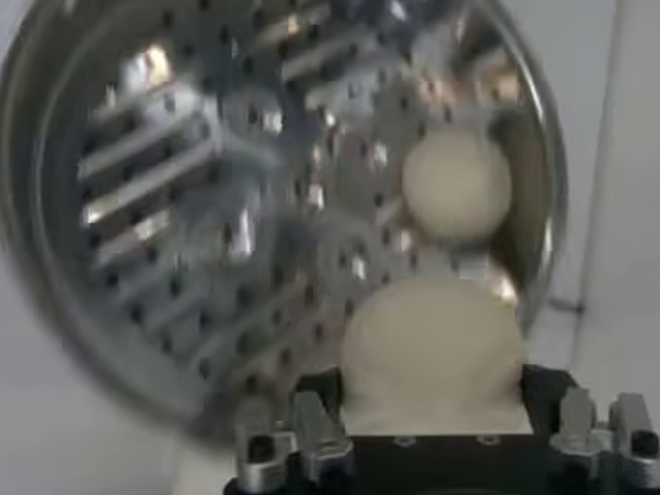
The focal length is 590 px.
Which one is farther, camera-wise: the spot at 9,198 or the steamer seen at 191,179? The steamer seen at 191,179
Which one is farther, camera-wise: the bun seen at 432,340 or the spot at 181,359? The spot at 181,359
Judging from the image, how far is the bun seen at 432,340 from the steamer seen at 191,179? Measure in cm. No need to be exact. 19 cm
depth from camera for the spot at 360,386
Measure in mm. 233 mm
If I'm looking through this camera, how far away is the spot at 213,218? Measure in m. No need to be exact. 0.36 m
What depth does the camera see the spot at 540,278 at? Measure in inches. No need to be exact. 13 in
